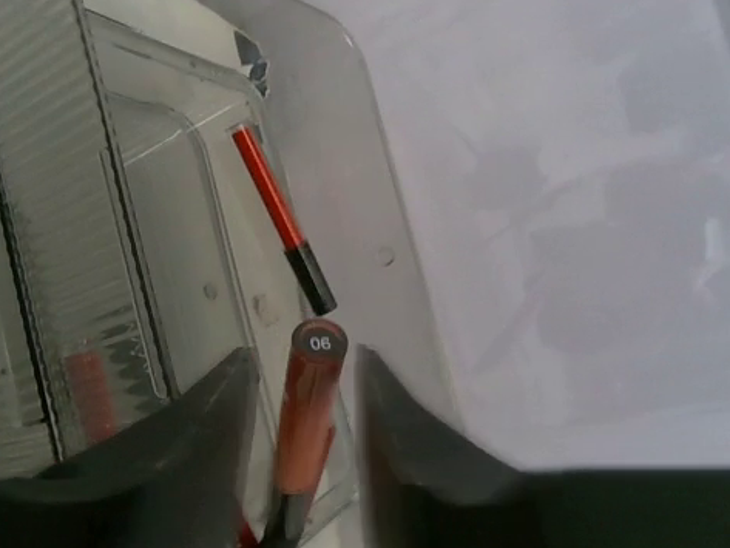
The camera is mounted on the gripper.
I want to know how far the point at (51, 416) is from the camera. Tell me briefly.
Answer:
About 17.7 cm.
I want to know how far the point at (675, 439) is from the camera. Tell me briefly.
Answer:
About 36.8 cm from the camera.
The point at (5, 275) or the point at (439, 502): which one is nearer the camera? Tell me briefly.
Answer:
The point at (439, 502), it seems.
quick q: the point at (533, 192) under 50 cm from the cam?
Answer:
Yes.
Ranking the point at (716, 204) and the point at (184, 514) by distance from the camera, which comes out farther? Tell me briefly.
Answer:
The point at (716, 204) is deeper.
